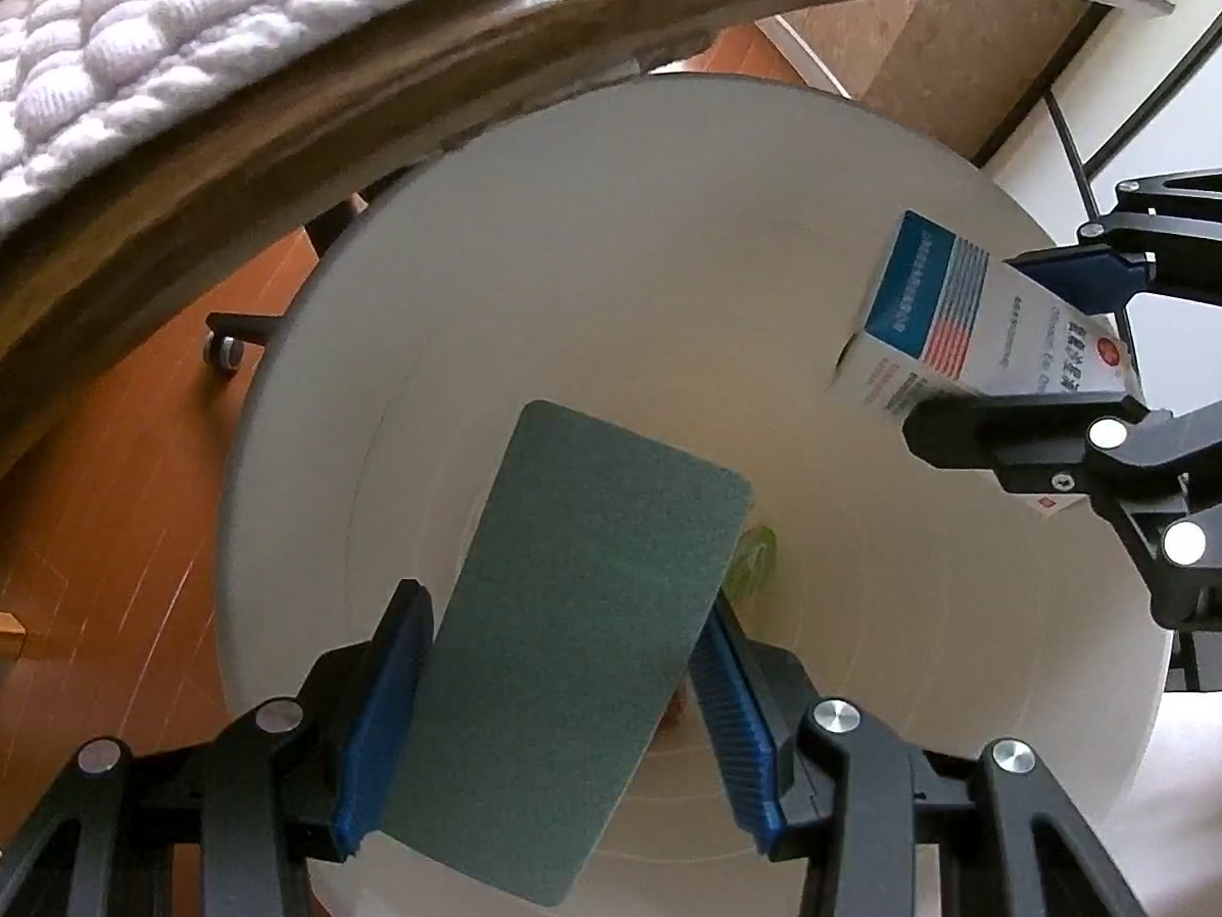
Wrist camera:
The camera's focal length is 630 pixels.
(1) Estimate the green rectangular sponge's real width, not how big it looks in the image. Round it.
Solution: Roughly 4 cm
